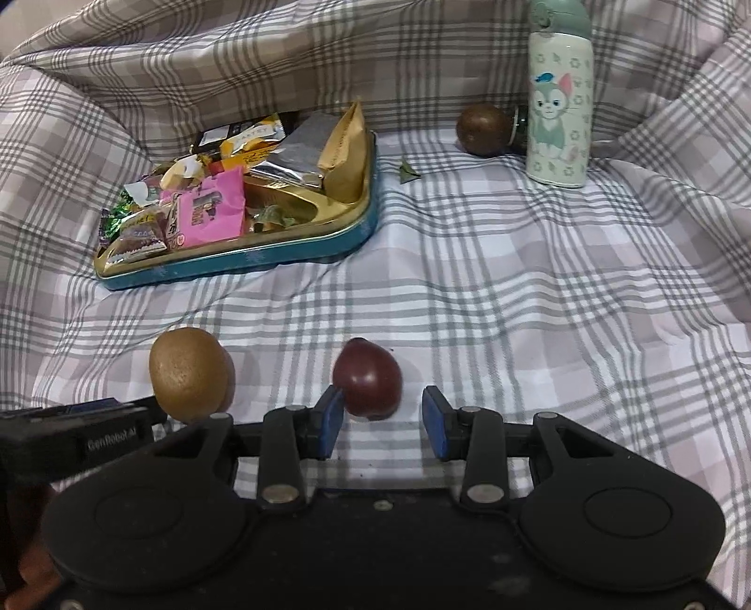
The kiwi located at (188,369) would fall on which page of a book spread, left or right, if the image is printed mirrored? Right
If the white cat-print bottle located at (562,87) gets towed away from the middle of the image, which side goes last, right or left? Left
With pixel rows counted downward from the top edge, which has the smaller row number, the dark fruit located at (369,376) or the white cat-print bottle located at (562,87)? The white cat-print bottle
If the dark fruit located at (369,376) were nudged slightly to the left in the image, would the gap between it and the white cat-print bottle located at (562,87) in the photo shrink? No
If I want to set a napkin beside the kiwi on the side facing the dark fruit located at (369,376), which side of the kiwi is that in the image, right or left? Right
